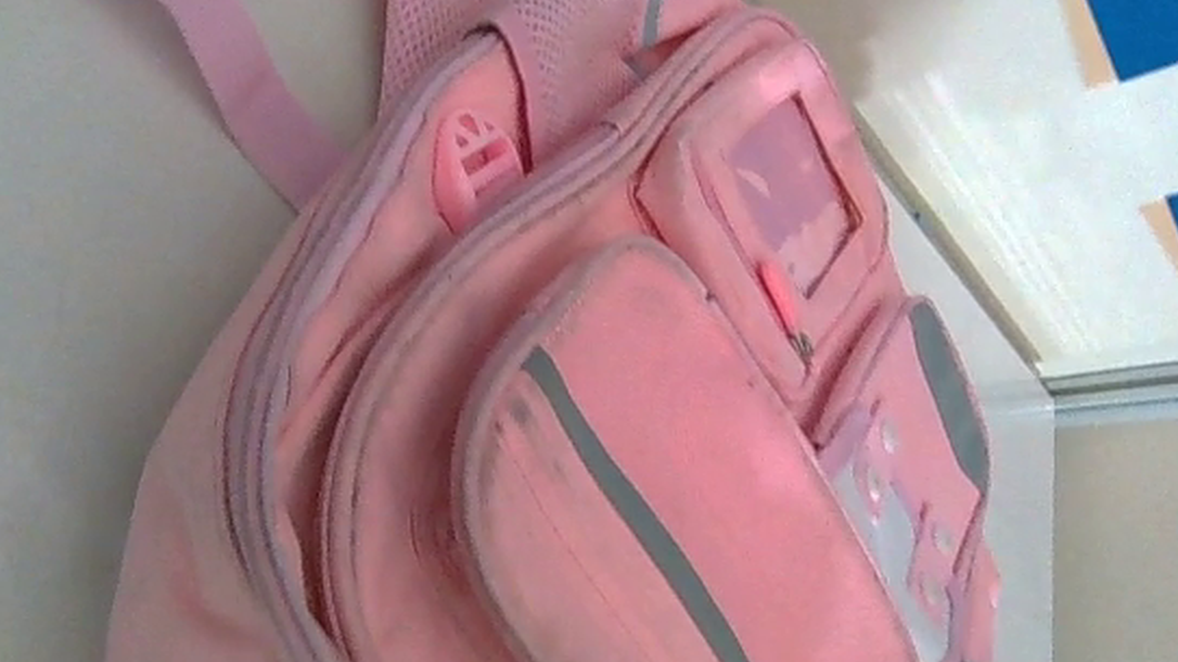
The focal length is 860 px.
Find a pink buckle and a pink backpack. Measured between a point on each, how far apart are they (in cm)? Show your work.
Pink buckle: at (478, 161), depth ≈ 24.4 cm
Pink backpack: at (569, 472), depth ≈ 21.0 cm
Difference across the image ≈ 9.1 cm
Depth difference = 24.4 − 21.0 = 3.4 cm
Distance = √(difference across the image² + depth difference²) = √(9.1² + 3.4²) = 9.7 cm
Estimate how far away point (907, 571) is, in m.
0.363
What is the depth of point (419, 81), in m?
0.234
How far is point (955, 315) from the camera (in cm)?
63.8
